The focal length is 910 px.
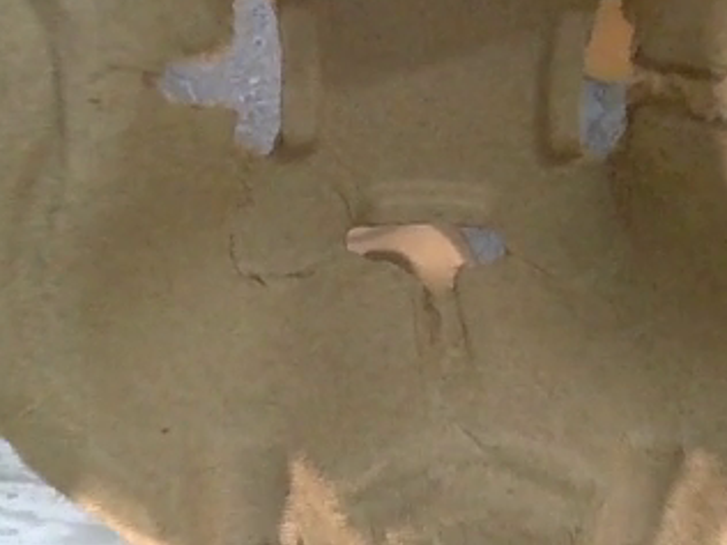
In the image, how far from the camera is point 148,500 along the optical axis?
96mm

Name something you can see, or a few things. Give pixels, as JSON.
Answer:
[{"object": "tray", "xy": [447, 267]}]

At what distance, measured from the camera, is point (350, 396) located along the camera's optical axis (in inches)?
4.35

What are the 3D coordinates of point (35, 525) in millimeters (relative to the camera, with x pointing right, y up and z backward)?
(-111, -86, -304)

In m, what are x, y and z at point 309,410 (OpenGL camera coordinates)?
(-0.007, -0.017, -0.110)

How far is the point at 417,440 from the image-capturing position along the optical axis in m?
0.104

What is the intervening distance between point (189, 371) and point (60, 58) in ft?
0.131

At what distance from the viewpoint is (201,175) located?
0.370 feet

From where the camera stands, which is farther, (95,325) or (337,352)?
(337,352)

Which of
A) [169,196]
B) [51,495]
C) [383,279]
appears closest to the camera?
[169,196]

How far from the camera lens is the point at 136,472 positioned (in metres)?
0.096

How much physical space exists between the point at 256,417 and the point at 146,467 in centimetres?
1.6

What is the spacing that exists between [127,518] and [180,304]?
27 mm

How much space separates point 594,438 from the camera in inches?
4.19

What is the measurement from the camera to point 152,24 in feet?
0.300

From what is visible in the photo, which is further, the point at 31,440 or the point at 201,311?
the point at 201,311

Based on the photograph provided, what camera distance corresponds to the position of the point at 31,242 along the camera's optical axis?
8.6cm

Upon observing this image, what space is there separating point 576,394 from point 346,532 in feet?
0.111
